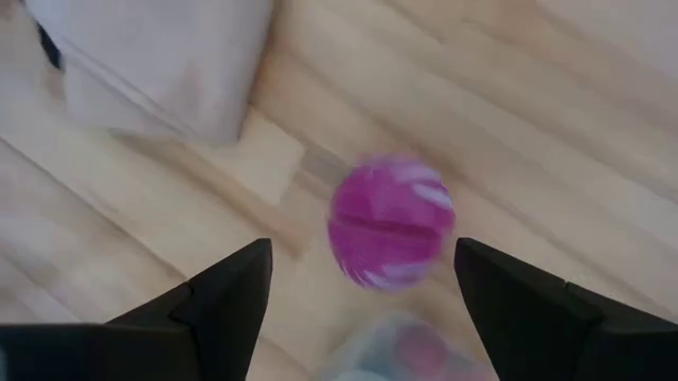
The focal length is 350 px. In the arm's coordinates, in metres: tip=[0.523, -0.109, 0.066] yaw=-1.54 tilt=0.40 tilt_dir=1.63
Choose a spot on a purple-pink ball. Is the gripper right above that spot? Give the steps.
Purple-pink ball: pixel (391, 221)
Where the gripper would land: (384, 230)
Error right in the picture ≈ 0.002 m
Error up in the picture ≈ 0.003 m
Picture right, in the arm's axes = (cos(yaw), sin(yaw)) = (cos(-1.54), sin(-1.54)) = (0.031, -1.000)
Picture up, in the arm's axes = (-sin(yaw), cos(yaw)) = (1.000, 0.031)
Move = error right * picture right + error up * picture up = 0.002 * (0.031, -1.000) + 0.003 * (1.000, 0.031) = (0.003, -0.002) m
Target = tip + move = (0.523, -0.109) + (0.003, -0.002) = (0.526, -0.111) m
Length of the move = sqrt(0.003^2 + (-0.002)^2) = 0.004 m
Lined up (within 0.02 m)? 0.004 < 0.02, so yes
